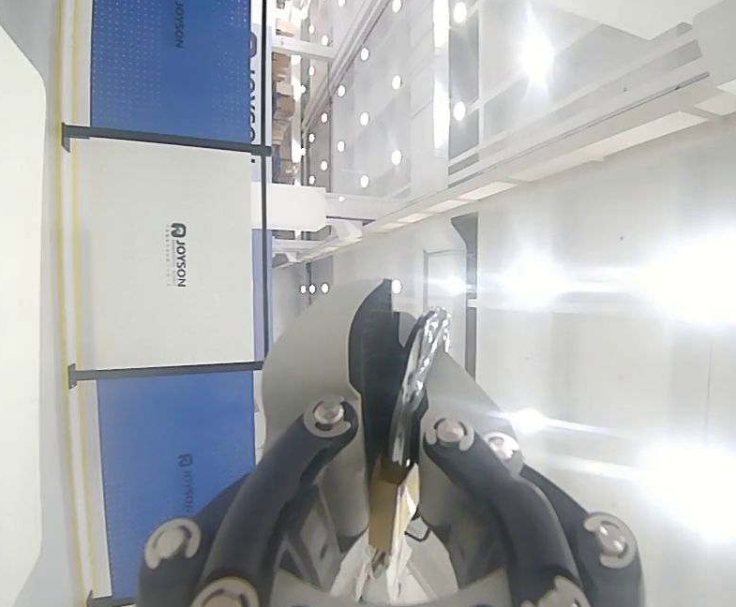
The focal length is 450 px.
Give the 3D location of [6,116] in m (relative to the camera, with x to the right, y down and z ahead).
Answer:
(-0.360, -0.186, 0.458)

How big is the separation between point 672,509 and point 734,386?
3.806 ft

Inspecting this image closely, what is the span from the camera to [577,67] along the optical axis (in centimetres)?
408.5

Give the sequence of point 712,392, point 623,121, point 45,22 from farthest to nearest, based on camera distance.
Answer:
point 623,121, point 712,392, point 45,22

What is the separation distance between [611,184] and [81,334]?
4.23 m

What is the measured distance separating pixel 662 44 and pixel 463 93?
8.480 ft

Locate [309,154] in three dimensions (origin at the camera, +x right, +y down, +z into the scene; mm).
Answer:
(-1020, -2647, 8129)

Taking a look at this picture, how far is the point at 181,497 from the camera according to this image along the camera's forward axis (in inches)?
114.49

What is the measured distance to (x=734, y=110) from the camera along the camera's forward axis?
9.575ft

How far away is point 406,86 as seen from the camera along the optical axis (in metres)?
6.51

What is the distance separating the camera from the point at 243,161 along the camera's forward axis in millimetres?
2963

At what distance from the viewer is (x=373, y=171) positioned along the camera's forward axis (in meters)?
7.36

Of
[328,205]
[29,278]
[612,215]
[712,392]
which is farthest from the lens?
[328,205]

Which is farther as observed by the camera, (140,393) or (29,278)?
(140,393)

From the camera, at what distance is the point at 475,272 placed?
5.58 metres

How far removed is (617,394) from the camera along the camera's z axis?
3770mm

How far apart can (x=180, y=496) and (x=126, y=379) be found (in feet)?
2.72

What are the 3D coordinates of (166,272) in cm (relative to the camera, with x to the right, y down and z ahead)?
(-125.6, -19.5, 289.4)

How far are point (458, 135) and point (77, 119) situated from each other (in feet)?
14.04

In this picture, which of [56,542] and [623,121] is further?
[623,121]

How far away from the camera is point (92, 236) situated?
9.158 feet

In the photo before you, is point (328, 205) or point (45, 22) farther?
point (328, 205)

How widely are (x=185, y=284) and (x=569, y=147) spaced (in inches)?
130.03
